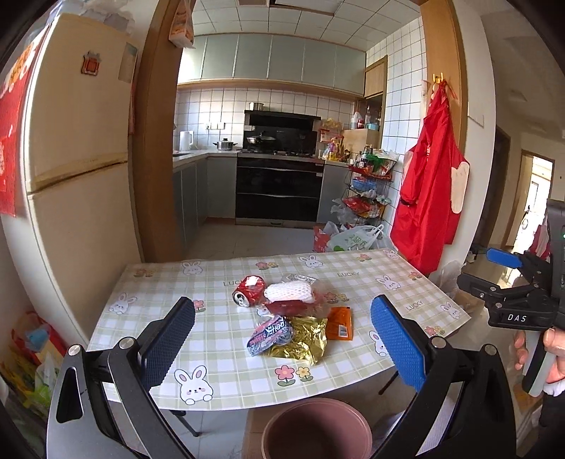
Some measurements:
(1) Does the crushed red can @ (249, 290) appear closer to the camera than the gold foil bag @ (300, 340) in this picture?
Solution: no
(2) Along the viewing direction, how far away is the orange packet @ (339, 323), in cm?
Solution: 54.5 cm
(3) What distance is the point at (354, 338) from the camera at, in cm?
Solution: 50.6 cm
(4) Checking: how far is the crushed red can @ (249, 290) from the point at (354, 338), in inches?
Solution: 12.6 in
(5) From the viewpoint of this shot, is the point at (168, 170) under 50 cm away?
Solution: no
